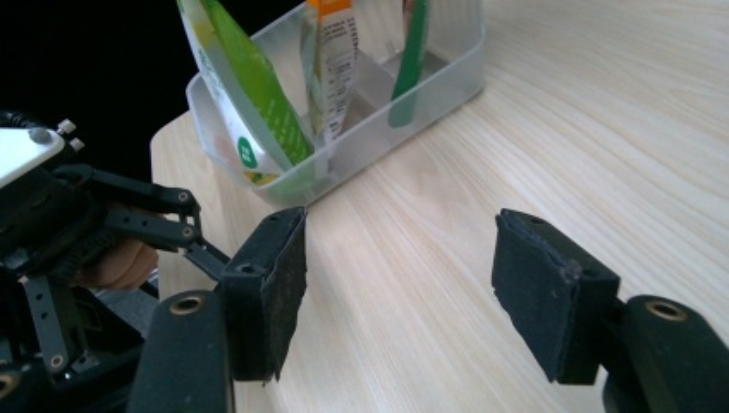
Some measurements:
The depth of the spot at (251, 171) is 29.1 centimeters.
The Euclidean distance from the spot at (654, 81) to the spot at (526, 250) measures 27.4 centimeters.
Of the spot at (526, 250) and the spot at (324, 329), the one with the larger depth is the spot at (324, 329).
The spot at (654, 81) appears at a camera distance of 27.1 centimeters.
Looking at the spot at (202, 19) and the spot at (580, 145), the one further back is the spot at (580, 145).
